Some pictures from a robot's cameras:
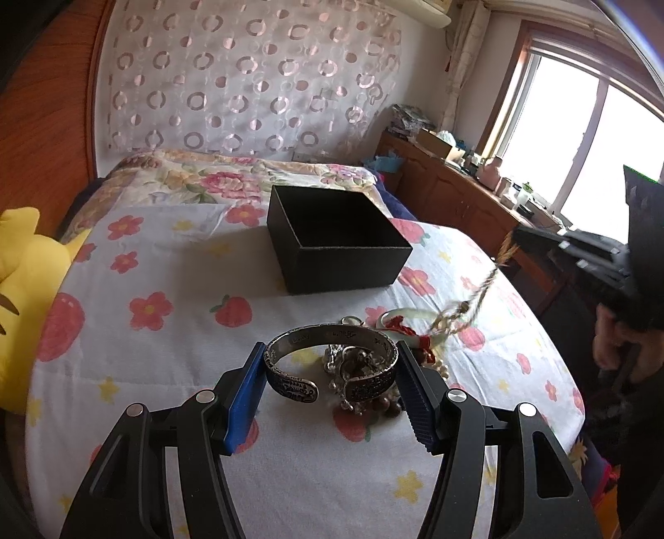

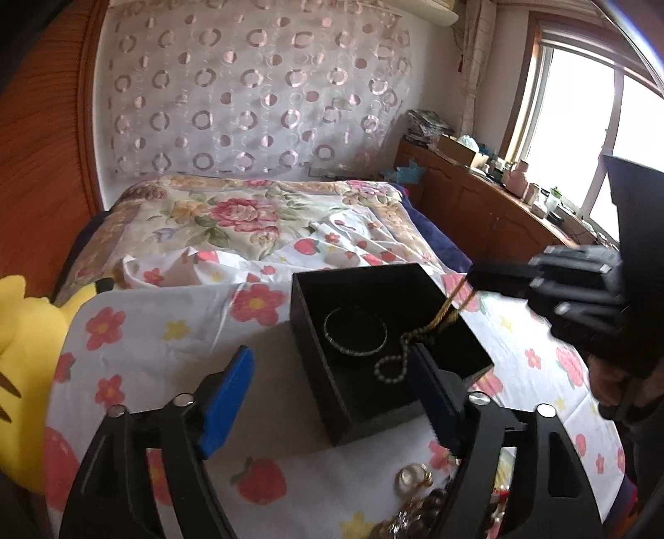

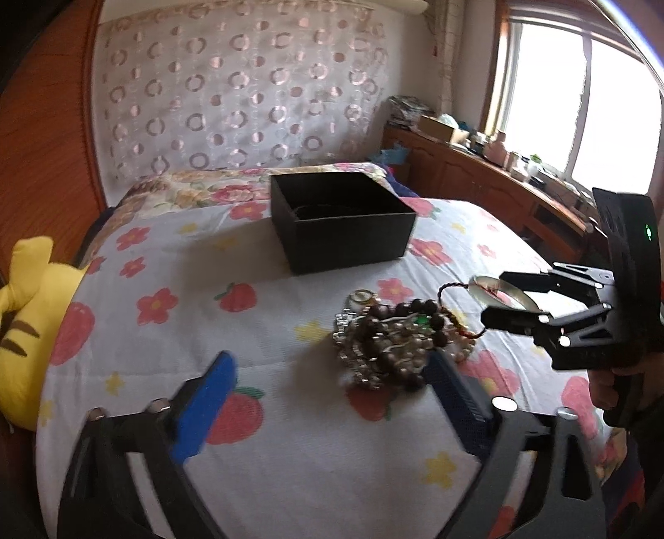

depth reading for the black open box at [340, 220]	21.3 centimetres.
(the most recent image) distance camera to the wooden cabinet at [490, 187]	120.9 centimetres.
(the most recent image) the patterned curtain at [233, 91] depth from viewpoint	137.7 centimetres.
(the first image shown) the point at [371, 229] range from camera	31.9 centimetres.
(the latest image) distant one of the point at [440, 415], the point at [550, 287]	The point at [550, 287].
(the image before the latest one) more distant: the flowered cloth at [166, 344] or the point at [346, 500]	The flowered cloth at [166, 344].
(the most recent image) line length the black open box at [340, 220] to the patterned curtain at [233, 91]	191.6 centimetres.
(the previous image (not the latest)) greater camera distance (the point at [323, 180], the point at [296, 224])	The point at [323, 180].
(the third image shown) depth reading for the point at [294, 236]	21.0 centimetres.
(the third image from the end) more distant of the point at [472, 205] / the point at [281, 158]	The point at [281, 158].
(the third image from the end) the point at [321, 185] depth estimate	115.7 centimetres.
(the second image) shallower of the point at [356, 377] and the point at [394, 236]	The point at [356, 377].
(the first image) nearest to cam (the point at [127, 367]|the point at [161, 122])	The point at [127, 367].
